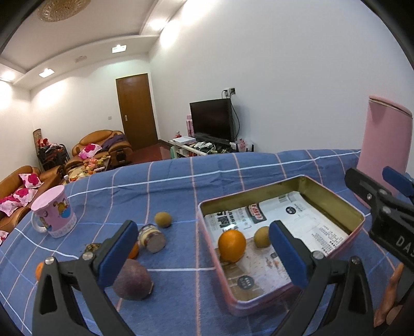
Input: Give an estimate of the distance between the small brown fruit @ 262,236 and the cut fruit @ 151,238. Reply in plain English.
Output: The Euclidean distance from the small brown fruit @ 262,236 to the cut fruit @ 151,238 measures 14 centimetres.
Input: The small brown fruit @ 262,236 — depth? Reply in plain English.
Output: The z-distance from the camera to the small brown fruit @ 262,236 is 18 centimetres.
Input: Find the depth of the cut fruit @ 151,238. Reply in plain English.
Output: The z-distance from the camera to the cut fruit @ 151,238 is 19 centimetres.
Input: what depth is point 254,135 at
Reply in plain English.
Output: Relative to the camera, point 254,135 sits at a depth of 144 centimetres.
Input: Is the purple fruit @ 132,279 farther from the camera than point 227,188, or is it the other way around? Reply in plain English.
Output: Of the purple fruit @ 132,279 and point 227,188, the camera is farther from point 227,188.
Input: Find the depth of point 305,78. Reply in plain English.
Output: Seen from the camera, point 305,78 lies at a depth of 78 centimetres.
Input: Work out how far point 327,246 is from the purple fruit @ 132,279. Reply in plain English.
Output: distance from point 327,246 to the purple fruit @ 132,279 is roughly 24 centimetres
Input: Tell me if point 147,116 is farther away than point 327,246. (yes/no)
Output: yes
